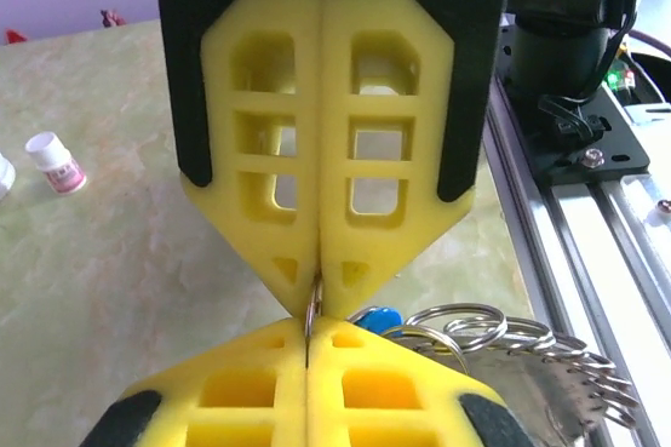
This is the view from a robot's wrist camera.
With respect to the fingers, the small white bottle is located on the left.
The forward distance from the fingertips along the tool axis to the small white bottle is 0.269m.
